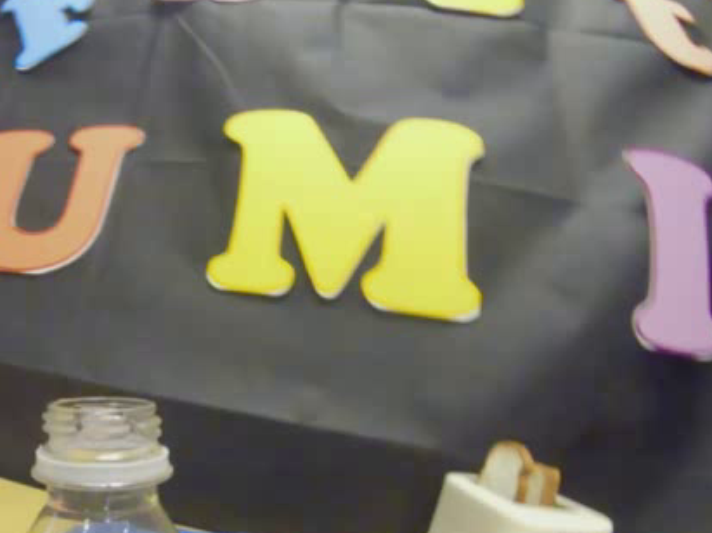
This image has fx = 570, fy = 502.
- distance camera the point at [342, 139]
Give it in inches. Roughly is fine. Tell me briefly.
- Depth: 34 inches.
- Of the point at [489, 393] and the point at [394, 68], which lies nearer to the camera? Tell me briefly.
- Going with the point at [489, 393].
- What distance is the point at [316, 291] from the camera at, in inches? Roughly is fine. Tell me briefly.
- 31 inches, roughly.
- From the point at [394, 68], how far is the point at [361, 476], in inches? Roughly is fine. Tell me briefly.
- 28 inches
